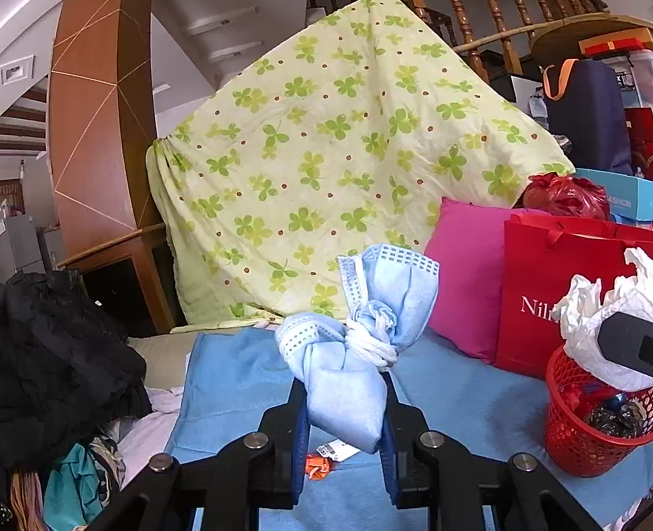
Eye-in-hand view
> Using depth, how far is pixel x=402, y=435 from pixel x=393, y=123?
approx. 41 inches
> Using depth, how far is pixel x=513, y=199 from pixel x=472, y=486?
approx. 33 inches
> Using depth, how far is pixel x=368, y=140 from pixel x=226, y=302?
approx. 33 inches
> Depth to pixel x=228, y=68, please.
approx. 139 inches
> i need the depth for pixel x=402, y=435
approx. 3 inches
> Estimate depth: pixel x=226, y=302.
approx. 46 inches
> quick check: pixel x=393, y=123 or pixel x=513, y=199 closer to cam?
pixel x=513, y=199
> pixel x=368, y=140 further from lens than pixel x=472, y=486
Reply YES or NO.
YES
